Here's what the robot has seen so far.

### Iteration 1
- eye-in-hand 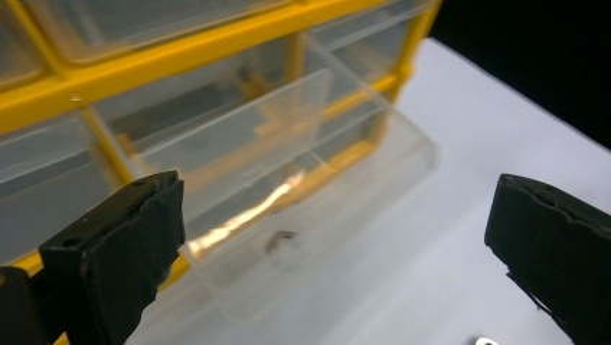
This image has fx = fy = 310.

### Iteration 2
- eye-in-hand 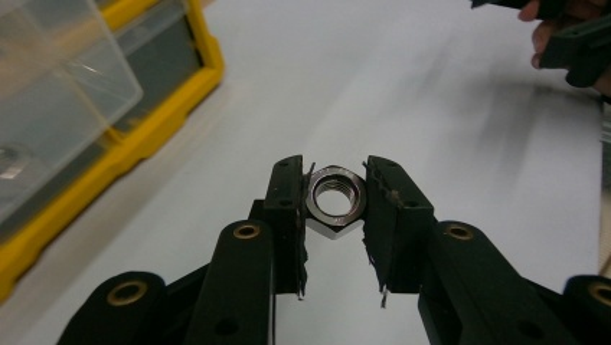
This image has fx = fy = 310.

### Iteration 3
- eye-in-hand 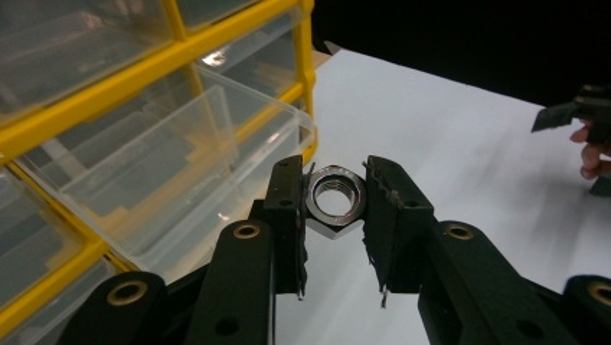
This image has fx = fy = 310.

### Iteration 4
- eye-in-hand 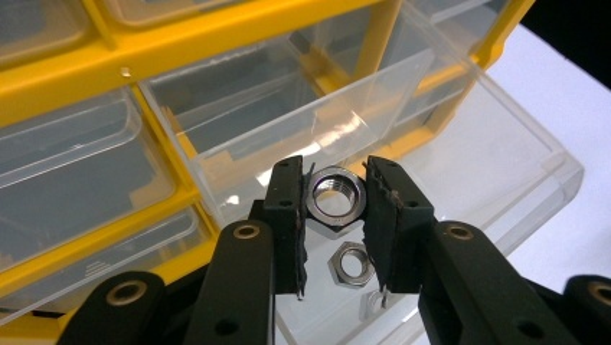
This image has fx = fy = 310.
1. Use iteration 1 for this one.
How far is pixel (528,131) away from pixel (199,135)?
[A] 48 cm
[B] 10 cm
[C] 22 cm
[A] 48 cm
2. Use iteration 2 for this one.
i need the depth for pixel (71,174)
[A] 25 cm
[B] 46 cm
[A] 25 cm
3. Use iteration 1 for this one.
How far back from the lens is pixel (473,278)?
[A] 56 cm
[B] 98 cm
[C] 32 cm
[C] 32 cm
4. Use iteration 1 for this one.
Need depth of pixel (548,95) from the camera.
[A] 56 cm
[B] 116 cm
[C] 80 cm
[A] 56 cm
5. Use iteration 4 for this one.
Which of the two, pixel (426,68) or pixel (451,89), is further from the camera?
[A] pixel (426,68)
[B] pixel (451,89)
[B] pixel (451,89)
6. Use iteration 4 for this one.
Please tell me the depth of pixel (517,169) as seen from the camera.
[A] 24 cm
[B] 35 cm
[B] 35 cm
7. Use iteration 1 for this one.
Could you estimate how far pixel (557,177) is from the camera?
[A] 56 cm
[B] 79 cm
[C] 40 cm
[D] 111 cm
[C] 40 cm
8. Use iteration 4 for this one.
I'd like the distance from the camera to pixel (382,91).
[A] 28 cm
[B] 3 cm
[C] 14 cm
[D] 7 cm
[C] 14 cm
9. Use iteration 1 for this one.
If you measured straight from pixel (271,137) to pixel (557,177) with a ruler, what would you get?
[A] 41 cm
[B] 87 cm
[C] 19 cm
[A] 41 cm
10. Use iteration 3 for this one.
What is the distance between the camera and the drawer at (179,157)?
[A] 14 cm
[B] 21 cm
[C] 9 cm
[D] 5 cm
[B] 21 cm
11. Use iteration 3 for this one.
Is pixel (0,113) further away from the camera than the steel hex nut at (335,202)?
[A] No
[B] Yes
[A] No
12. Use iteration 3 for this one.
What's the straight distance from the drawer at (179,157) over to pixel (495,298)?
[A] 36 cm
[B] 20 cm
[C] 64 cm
[B] 20 cm
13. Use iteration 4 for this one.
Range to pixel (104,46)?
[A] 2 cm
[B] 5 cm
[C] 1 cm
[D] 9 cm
[D] 9 cm
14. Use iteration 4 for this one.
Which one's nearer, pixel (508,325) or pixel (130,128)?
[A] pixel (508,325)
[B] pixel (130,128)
[A] pixel (508,325)
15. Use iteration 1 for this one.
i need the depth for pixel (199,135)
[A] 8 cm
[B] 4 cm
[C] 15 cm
[C] 15 cm
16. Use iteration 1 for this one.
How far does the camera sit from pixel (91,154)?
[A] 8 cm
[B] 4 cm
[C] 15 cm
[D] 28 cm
[C] 15 cm
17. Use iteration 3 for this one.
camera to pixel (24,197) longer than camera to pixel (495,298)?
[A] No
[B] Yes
[B] Yes
